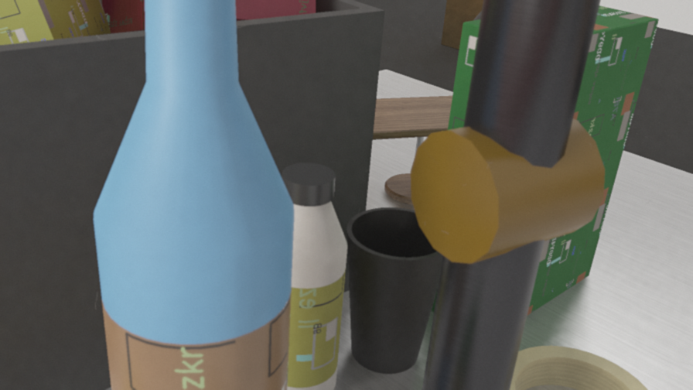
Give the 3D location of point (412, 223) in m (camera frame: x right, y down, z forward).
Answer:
(0.045, 0.019, 0.473)

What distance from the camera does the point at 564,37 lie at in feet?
0.831

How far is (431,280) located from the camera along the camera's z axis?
1.424 ft

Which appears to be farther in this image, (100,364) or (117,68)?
(100,364)

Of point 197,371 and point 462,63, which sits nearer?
point 197,371

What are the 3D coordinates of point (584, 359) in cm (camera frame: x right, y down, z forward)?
(15.7, 10.9, 45.9)

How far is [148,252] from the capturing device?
0.778 feet

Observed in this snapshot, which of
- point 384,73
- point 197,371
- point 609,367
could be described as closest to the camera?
point 197,371

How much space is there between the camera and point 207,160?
0.236m

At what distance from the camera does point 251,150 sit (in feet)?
0.812

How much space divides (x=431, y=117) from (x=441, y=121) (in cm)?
1.3

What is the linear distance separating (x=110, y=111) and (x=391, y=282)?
0.625 feet

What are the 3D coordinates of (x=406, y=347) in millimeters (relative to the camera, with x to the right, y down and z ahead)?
(40, 100, 457)

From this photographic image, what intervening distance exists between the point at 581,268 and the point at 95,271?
38.4cm

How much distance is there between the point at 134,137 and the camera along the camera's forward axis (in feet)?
0.790

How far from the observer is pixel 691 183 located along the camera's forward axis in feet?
2.591

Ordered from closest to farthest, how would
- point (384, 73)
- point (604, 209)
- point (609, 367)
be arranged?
point (609, 367), point (604, 209), point (384, 73)

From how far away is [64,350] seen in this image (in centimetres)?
40.6

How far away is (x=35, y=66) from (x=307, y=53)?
162 mm

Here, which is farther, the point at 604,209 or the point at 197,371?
the point at 604,209

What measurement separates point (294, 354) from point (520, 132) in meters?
0.214

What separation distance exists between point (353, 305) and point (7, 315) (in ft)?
0.673

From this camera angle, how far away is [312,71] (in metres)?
0.440
